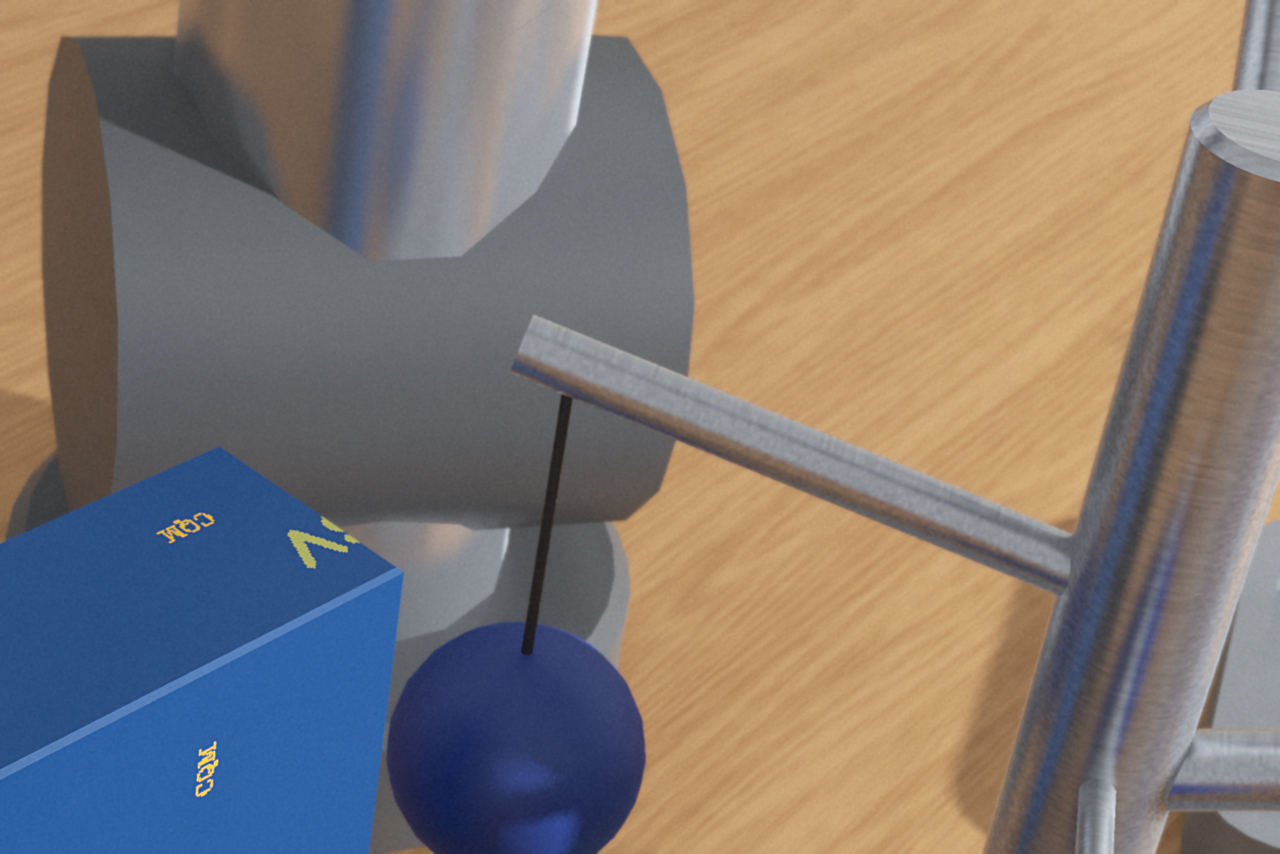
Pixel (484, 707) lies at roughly 444 mm from the camera.
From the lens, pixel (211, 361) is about 509 mm away.
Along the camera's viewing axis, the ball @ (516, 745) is 441 mm out.
